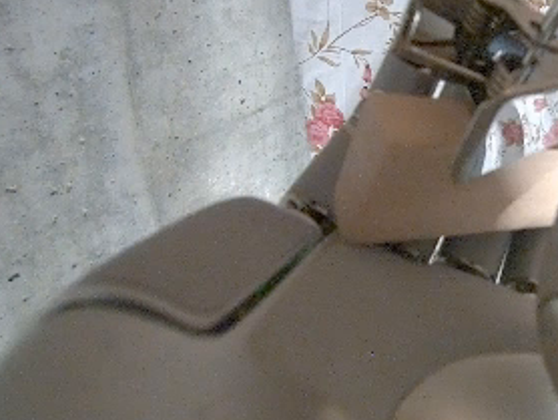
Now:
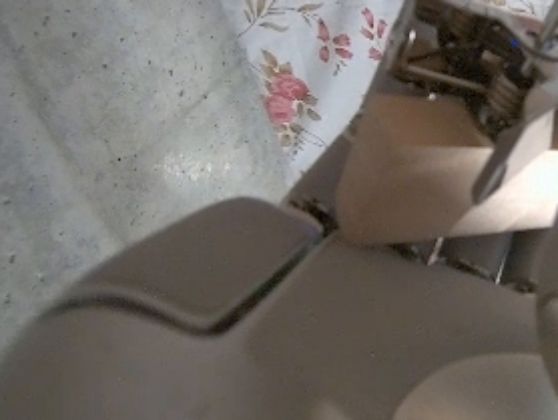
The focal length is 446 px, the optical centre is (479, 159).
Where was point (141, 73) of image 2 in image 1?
[215, 75]
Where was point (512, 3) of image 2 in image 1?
hidden
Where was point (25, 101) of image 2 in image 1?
[122, 70]
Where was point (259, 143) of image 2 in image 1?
[296, 164]
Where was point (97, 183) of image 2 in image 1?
[153, 152]
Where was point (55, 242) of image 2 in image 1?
[105, 187]
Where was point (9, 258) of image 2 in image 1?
[67, 187]
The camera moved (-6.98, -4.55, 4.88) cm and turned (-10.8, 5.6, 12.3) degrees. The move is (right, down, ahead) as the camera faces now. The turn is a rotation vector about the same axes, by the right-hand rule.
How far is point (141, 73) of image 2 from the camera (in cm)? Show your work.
In image 1: (215, 75)
Lens distortion: small, but non-square pixels can throw off triangulation
Depth by eye ≈ 59.9 cm
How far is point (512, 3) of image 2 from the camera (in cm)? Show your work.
In image 1: hidden, so can't triangulate
Depth by eye ≈ 57.0 cm
